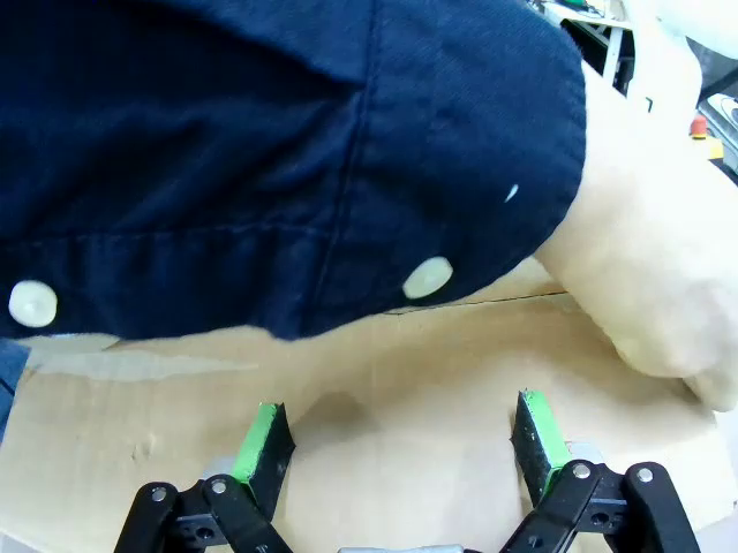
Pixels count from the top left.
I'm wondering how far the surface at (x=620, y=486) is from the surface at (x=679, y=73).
61 centimetres
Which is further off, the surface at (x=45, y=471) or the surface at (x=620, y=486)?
the surface at (x=45, y=471)
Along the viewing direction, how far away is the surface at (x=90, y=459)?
14 centimetres
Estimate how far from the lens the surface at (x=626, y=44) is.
132 centimetres
